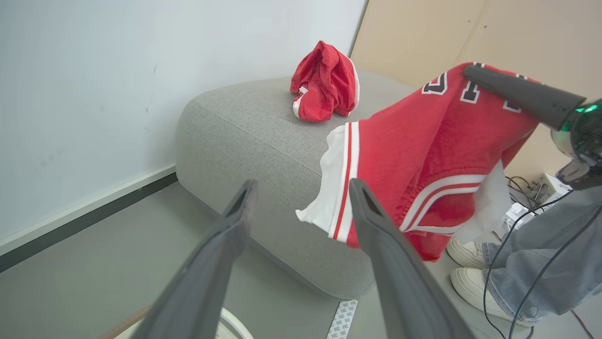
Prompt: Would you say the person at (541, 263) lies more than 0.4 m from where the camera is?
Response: yes

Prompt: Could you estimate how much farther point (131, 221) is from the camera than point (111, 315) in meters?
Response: roughly 0.163 m

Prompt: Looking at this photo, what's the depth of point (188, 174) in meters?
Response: roughly 0.543 m

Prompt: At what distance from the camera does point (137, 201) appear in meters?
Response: roughly 0.627 m

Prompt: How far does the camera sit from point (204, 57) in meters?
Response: roughly 0.611 m

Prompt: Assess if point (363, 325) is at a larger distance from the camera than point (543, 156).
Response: no

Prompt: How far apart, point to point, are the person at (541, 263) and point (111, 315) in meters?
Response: roughly 0.986 m

